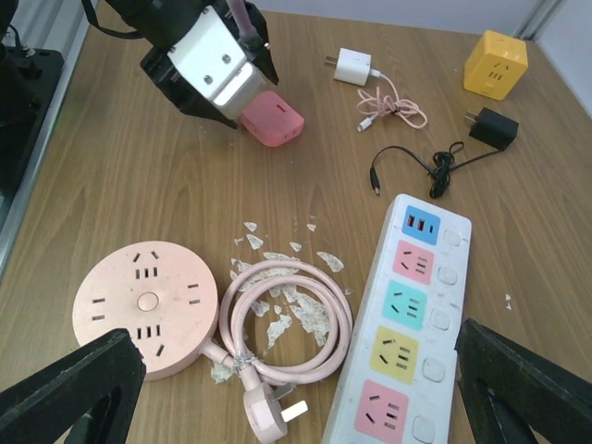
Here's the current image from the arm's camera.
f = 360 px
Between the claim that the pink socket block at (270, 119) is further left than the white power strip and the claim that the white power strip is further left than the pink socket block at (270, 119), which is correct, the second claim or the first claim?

the first claim

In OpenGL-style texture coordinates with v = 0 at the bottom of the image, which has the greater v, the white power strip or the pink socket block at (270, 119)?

the pink socket block

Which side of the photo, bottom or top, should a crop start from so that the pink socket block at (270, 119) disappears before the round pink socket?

top

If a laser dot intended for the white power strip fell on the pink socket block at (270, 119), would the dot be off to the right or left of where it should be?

left

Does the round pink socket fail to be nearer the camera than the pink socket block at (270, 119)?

no

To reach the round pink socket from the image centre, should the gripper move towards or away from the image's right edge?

away from

